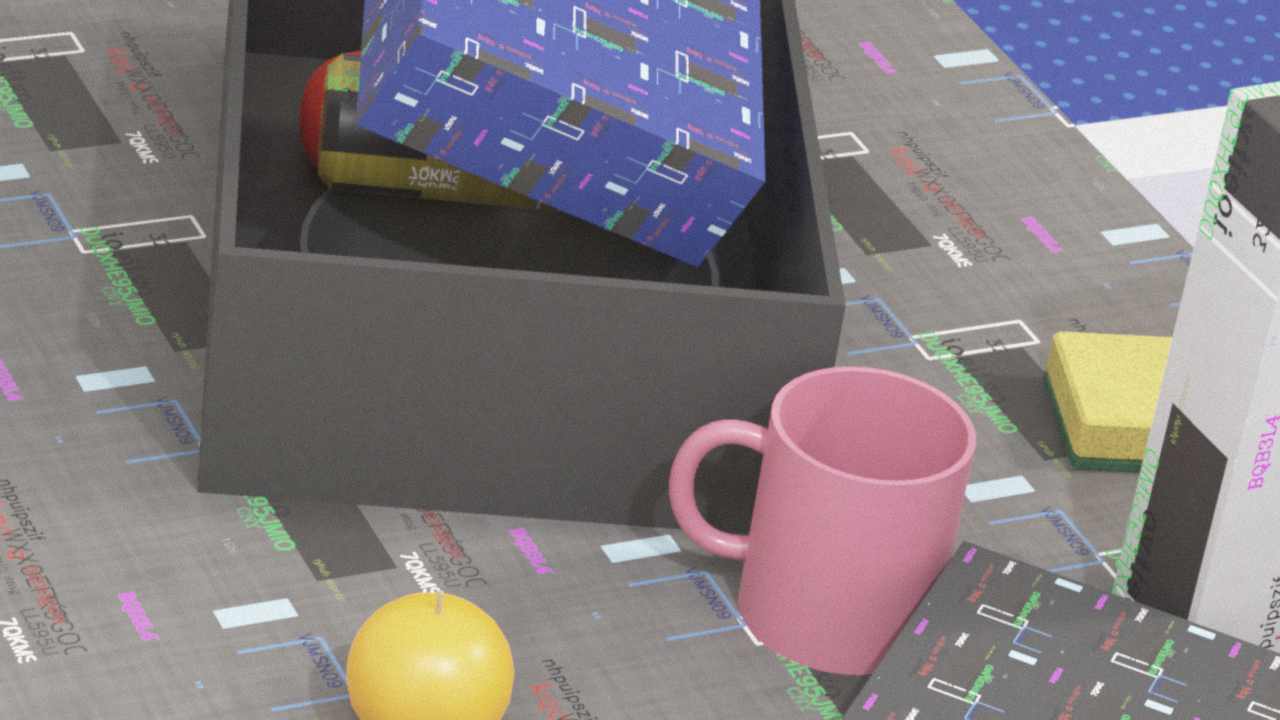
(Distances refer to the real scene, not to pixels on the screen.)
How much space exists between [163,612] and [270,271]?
14.6cm

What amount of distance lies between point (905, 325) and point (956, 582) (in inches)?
11.33

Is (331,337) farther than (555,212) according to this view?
No

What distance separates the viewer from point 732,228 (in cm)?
203.8

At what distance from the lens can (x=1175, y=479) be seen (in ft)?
5.657

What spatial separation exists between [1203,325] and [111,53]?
653mm

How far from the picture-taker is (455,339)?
1771 millimetres

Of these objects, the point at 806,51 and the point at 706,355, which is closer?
the point at 706,355

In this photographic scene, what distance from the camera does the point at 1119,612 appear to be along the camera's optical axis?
1.721m

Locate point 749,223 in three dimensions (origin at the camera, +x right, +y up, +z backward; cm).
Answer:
(5.2, 6.5, -203.6)

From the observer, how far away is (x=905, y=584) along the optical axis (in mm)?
1741

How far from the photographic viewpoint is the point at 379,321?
1764 millimetres

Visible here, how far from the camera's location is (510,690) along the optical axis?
1.668 metres

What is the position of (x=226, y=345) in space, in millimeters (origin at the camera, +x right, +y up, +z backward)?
(-171, 6, -1767)

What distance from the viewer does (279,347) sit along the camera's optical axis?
176.9 centimetres

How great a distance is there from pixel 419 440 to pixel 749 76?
222 mm

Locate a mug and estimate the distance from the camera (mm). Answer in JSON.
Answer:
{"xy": [835, 526], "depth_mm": 1722}

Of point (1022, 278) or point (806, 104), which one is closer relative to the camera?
point (806, 104)
